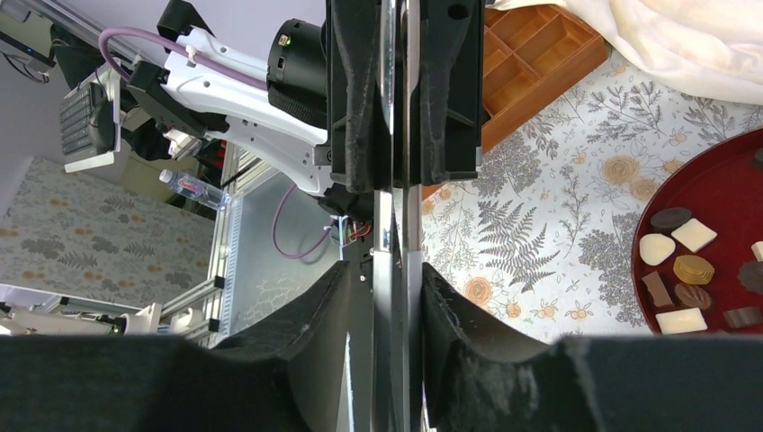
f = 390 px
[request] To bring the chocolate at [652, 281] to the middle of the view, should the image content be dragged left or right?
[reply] Left.
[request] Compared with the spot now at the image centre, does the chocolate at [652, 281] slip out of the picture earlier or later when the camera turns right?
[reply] Later.
